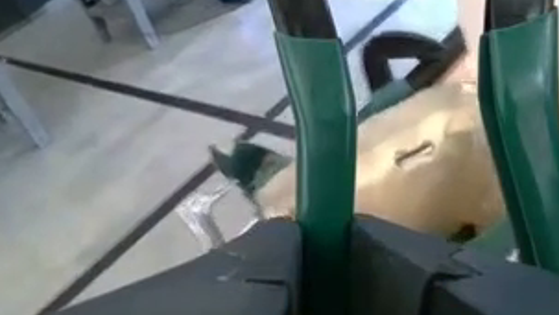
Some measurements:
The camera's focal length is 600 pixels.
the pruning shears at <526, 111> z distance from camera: 9.6 cm
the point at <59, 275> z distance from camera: 207.6 cm
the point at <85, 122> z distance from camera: 300.7 cm
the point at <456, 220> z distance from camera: 41.0 cm
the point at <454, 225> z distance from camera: 41.2 cm
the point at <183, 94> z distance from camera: 284.6 cm
